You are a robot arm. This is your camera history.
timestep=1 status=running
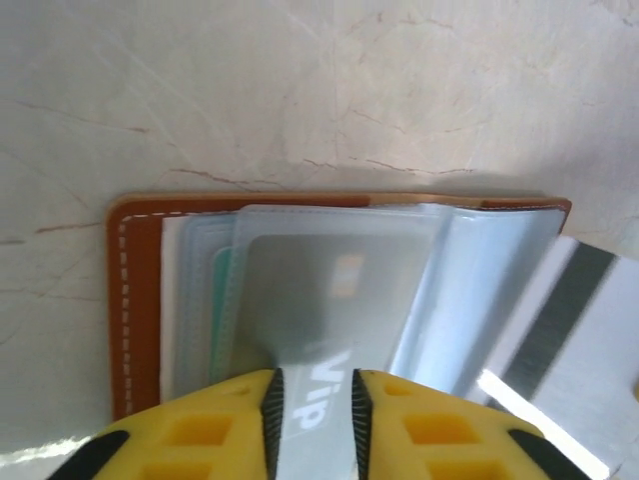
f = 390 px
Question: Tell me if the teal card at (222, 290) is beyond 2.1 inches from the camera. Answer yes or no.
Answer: Yes.

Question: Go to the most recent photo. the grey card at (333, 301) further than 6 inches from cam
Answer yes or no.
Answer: No.

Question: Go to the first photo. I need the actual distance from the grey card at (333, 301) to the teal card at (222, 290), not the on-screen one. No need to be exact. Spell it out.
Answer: One inch.

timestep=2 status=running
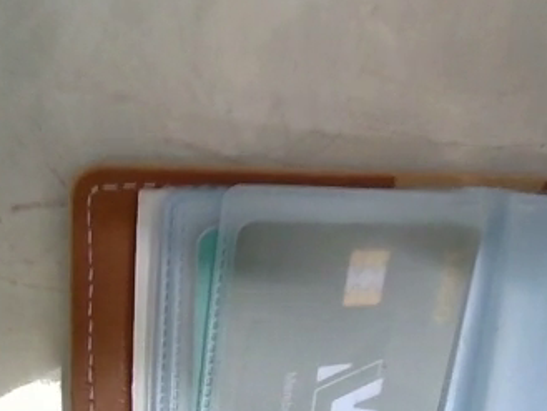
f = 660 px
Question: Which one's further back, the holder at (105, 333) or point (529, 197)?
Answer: Point (529, 197).

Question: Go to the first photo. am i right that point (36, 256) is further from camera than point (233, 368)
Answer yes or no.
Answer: No.

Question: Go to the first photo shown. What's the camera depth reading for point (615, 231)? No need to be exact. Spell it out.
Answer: Eight inches.

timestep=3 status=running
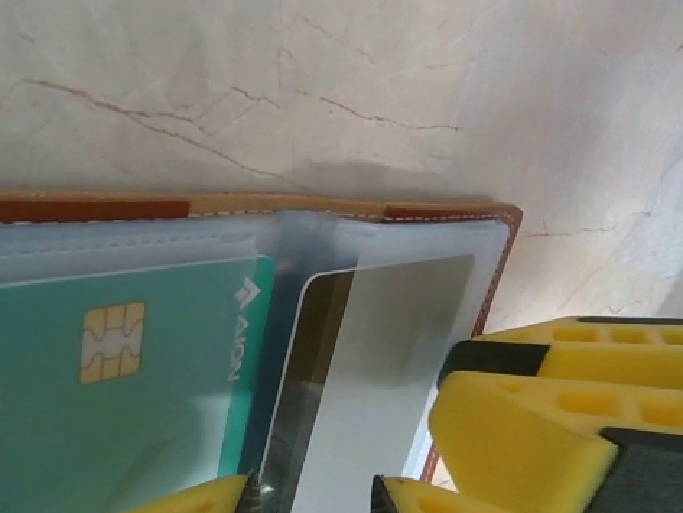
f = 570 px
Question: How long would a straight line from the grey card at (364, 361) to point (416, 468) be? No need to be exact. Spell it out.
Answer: Two inches.

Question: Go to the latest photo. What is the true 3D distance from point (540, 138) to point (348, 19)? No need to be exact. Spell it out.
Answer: Three inches.

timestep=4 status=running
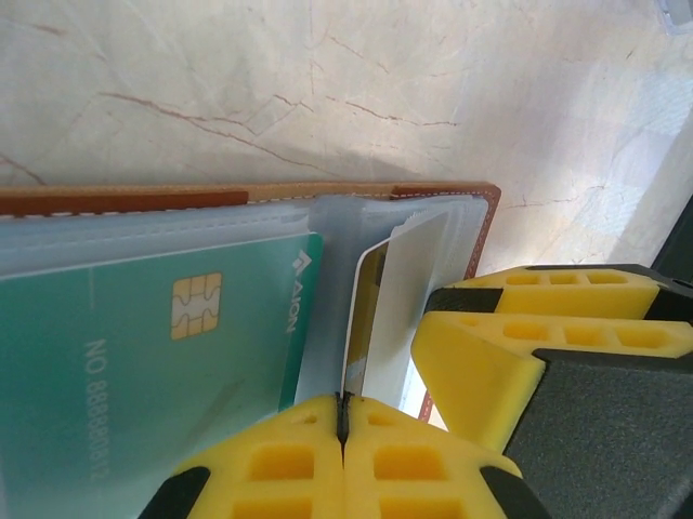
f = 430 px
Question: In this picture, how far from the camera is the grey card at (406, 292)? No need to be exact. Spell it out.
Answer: Five inches.

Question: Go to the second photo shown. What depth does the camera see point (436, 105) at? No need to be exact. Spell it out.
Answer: Five inches.

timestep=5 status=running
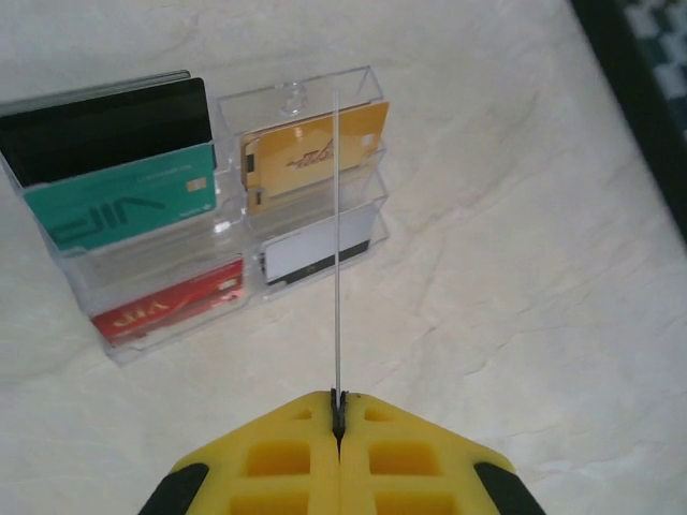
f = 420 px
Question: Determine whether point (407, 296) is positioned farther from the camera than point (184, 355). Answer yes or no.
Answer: Yes.

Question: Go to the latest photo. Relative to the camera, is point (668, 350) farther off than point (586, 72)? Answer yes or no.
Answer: No.

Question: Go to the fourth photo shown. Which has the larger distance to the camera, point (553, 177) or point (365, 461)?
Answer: Point (553, 177).

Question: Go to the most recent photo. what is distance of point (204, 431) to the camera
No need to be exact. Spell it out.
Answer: Ten inches.

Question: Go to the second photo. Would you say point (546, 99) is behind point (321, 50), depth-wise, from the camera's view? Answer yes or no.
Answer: Yes.

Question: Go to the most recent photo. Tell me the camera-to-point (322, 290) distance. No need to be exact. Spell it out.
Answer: Twelve inches.

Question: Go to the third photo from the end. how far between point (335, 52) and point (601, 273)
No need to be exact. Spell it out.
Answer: Seven inches.

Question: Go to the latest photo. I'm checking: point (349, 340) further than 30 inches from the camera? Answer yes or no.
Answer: No.

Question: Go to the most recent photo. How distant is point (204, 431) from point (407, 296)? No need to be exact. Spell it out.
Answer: Seven inches.

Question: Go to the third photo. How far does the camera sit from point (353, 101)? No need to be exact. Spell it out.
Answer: Four inches.

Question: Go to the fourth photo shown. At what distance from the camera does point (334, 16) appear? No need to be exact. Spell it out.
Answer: Three inches.

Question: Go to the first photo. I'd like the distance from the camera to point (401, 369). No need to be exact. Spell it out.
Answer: Five inches.

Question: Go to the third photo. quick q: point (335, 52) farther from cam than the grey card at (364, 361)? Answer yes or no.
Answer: No.

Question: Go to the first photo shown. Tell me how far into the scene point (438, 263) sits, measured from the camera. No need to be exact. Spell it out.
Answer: Four inches.

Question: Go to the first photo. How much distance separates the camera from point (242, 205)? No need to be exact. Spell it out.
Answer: Three inches.

